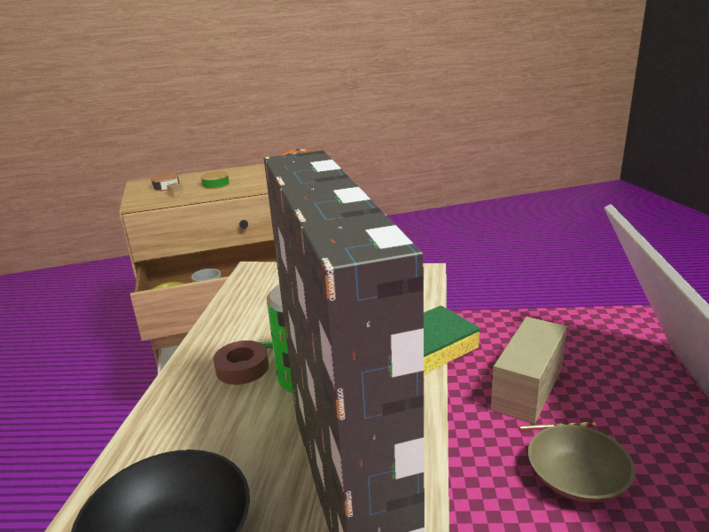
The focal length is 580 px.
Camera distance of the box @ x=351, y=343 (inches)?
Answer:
11.9
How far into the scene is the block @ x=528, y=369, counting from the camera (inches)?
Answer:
22.1
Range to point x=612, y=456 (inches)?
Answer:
20.1
